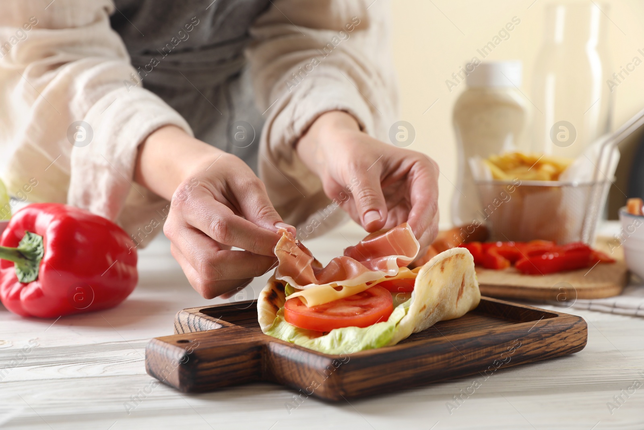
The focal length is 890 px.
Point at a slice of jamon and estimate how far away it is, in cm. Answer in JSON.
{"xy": [348, 265], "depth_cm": 61.9}
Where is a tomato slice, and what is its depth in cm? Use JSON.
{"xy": [342, 310], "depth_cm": 58.0}
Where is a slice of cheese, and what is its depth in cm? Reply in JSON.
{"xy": [345, 290], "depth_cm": 60.4}
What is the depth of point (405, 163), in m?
0.727
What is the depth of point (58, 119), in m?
0.793
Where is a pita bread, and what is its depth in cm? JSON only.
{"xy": [423, 306], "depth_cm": 58.0}
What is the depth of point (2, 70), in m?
0.811
